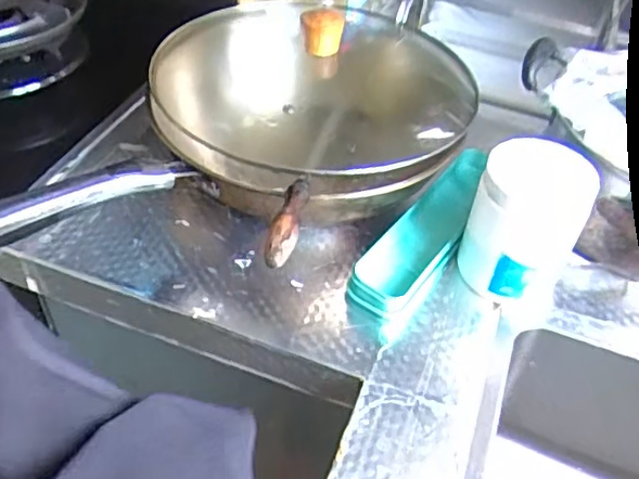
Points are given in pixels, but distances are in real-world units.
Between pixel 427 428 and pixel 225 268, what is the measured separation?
22.6cm

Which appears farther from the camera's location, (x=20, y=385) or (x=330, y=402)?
(x=330, y=402)

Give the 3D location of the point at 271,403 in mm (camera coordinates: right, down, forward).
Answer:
(-41, 140, 544)

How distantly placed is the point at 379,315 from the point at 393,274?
0.051 m

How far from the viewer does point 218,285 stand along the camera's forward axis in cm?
56.6

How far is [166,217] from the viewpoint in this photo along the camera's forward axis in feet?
2.025

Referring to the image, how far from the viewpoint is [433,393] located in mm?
504

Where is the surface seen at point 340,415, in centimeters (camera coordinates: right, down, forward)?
(1.7, 14.8, 53.5)

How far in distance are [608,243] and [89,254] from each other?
46.7 centimetres

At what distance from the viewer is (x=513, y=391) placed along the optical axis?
617 millimetres

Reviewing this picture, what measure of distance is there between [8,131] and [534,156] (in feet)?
1.929

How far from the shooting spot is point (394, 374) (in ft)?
1.690

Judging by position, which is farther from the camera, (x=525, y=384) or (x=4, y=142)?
(x=4, y=142)

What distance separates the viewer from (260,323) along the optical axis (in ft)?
1.768

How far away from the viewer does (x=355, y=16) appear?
2.503 feet

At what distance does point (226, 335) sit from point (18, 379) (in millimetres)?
327

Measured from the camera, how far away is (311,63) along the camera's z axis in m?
0.619

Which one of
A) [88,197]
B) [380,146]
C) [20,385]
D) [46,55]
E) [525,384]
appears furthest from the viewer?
[46,55]

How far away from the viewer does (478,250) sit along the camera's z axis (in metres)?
0.557

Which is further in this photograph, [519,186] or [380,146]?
[380,146]

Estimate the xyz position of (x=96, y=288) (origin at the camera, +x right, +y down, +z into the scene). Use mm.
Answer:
(-193, 43, 551)

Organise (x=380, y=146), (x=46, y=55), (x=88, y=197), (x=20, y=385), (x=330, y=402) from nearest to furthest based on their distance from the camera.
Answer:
(x=20, y=385) < (x=88, y=197) < (x=330, y=402) < (x=380, y=146) < (x=46, y=55)

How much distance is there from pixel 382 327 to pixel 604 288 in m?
0.229
